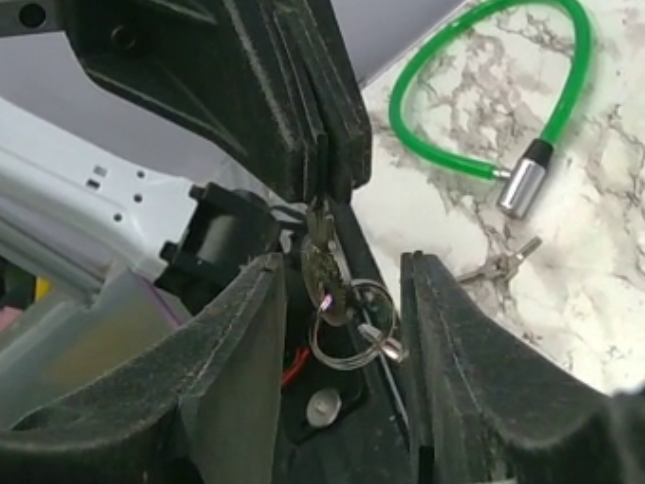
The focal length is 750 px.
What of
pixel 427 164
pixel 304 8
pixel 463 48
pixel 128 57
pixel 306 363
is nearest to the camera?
pixel 304 8

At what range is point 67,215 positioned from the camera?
1.601ft

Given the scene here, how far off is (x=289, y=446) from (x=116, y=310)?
1.180ft

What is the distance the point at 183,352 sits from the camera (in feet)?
0.317

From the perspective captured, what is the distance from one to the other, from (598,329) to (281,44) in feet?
1.214

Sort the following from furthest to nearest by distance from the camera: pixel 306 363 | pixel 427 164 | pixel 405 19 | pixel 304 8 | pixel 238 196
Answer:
pixel 405 19, pixel 427 164, pixel 306 363, pixel 238 196, pixel 304 8

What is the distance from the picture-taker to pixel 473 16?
0.683 m

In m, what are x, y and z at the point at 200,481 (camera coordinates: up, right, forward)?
(-0.024, -0.012, 0.080)

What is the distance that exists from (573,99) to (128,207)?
326 mm

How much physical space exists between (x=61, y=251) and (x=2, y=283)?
6.613 ft

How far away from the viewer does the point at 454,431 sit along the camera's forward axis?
65 mm

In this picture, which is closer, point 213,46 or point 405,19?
point 213,46

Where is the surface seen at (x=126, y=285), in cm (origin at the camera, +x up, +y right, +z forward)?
(-4.6, -21.3, 83.5)

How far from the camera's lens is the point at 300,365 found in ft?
1.901

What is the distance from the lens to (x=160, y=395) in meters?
0.082

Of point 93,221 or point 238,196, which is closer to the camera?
point 93,221

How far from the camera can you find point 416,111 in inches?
26.54

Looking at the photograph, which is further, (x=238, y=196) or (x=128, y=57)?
(x=238, y=196)

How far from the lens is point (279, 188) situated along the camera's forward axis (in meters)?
0.133

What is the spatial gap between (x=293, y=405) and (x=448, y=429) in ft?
1.684

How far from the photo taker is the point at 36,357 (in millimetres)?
894

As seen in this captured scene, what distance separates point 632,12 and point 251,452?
0.560 meters

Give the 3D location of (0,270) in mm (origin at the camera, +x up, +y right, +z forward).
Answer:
(-91, -1093, 2630)
